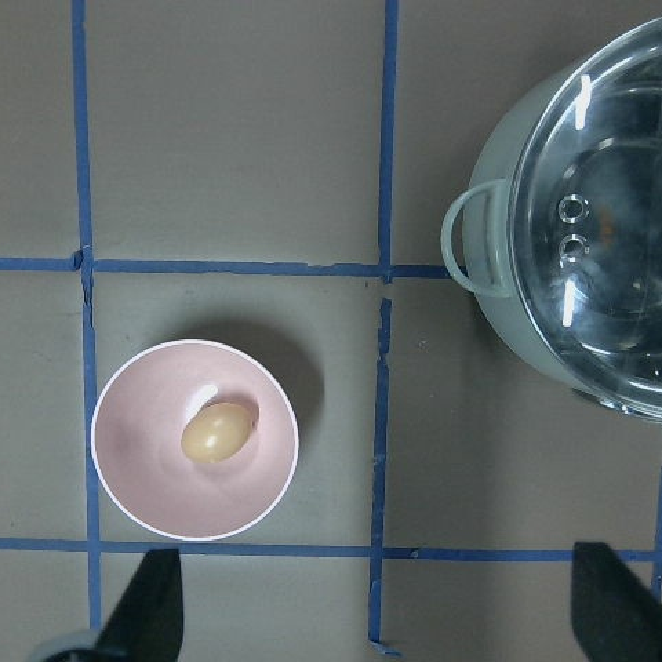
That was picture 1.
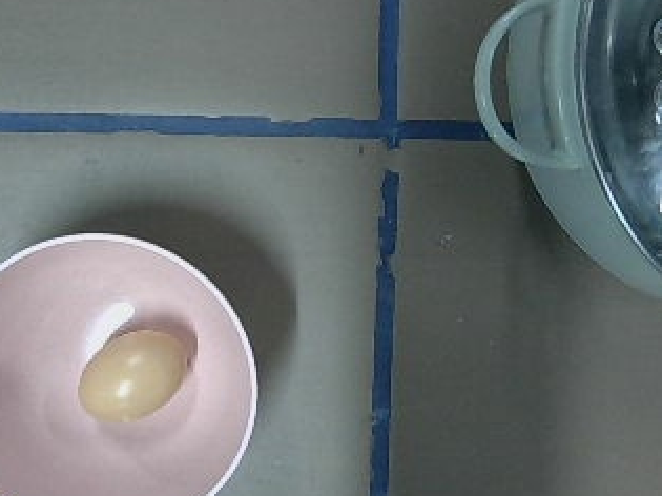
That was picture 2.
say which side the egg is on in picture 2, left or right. Left.
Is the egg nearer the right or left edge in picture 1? Left.
